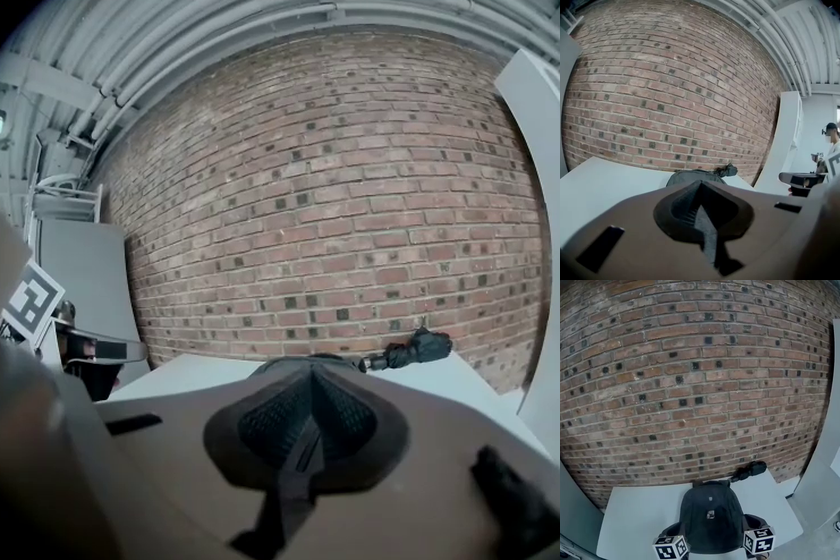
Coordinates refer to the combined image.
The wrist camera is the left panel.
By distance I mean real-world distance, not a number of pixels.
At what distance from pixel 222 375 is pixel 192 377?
0.464 ft

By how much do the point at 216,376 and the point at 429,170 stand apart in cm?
111.4

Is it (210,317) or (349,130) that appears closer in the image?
(349,130)

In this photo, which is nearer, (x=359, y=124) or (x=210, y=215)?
(x=359, y=124)

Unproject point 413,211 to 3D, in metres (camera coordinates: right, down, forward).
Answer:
(0.431, -0.234, 0.437)

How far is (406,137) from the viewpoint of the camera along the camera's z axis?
40.4 centimetres

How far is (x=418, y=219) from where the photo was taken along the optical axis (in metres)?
0.434

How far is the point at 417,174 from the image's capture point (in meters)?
0.414

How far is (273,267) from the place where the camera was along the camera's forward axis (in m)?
0.627

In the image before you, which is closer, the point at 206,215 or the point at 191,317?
the point at 206,215

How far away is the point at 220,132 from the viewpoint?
0.663 metres

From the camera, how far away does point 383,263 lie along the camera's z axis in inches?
19.35

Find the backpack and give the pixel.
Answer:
(297, 363)

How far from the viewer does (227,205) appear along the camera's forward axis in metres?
0.674

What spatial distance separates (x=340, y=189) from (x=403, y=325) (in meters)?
0.526

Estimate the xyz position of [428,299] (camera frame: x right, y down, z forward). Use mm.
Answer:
(500, 65, 444)

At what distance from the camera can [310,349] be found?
61.0 centimetres

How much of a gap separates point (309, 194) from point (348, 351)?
58.0 centimetres
